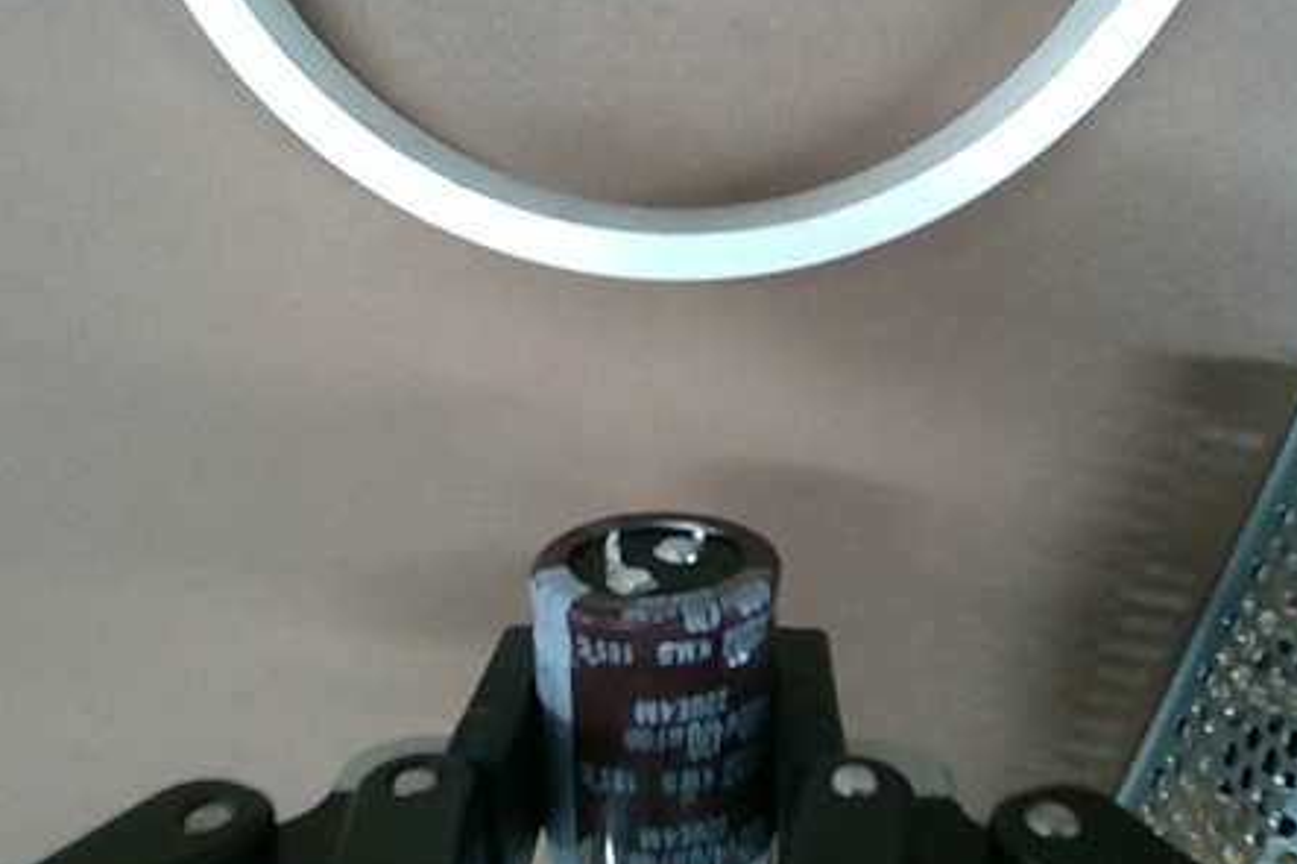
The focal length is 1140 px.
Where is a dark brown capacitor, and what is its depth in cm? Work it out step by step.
Position in the image: (657, 765)
Endpoints: (548, 738), (771, 738)
Apparent size = 771 - 548 = 223 px
Physical size ≈ 2.6 cm
Depth = focal length · physical size / apparent size = 1140 · 2.6 / 223 = 13.3 cm
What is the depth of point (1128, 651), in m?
0.204
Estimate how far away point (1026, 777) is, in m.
0.209
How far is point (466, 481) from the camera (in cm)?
19.7
